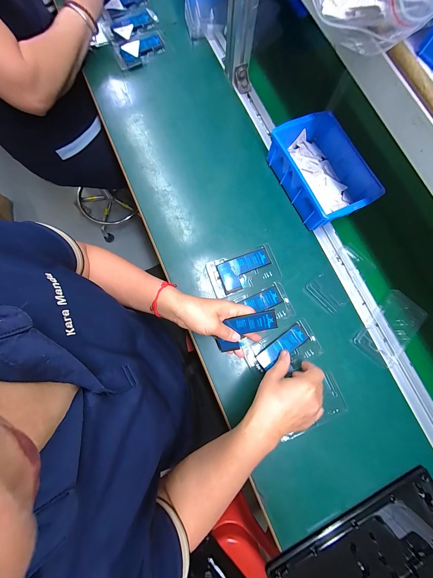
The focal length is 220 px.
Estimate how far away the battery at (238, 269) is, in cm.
41.4
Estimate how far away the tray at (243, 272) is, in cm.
41.5
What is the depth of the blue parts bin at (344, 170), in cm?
43.1
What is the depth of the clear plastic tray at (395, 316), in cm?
40.6
